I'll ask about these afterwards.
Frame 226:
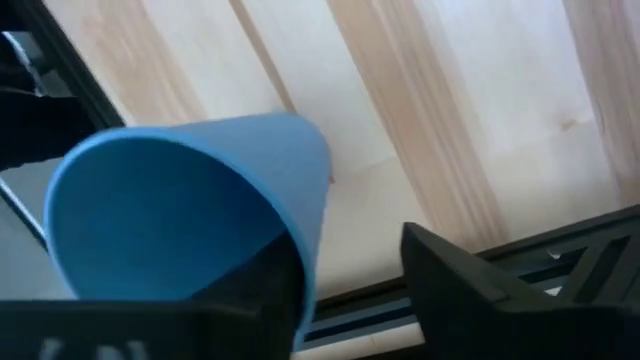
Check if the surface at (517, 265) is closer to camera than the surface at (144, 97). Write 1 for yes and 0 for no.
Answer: 1
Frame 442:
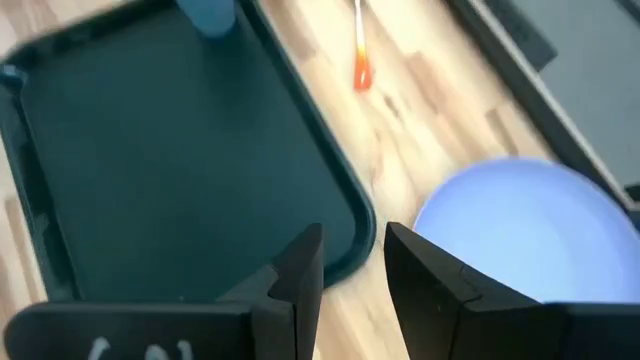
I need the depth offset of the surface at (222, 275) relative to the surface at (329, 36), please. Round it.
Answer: -8 cm.
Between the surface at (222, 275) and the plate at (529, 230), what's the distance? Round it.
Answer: 35 cm.
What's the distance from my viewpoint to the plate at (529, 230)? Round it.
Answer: 36 cm.
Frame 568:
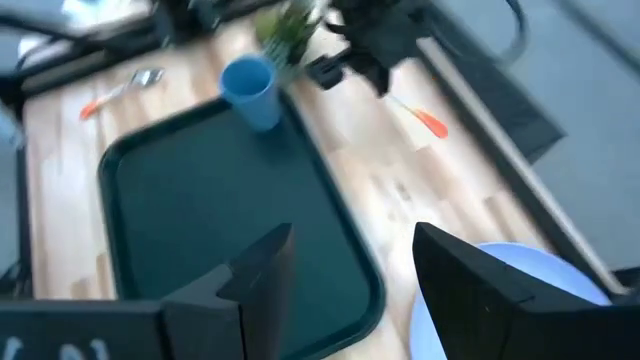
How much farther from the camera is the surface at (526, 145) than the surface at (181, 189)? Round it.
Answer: 25 cm.
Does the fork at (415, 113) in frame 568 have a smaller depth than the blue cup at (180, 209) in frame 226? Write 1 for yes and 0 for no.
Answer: 0
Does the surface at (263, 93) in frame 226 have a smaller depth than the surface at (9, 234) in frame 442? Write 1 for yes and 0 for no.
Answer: 1
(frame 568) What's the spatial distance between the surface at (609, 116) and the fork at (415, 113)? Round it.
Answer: 143 cm.
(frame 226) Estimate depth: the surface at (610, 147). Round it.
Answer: 15 cm.
